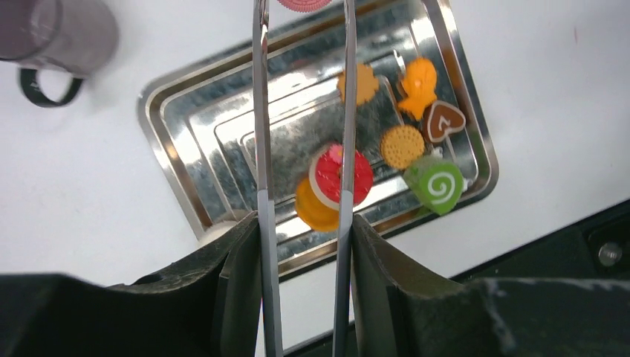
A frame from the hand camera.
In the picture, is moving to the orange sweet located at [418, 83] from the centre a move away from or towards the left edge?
away from
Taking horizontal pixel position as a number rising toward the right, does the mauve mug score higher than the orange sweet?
no
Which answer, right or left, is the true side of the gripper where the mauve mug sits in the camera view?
left
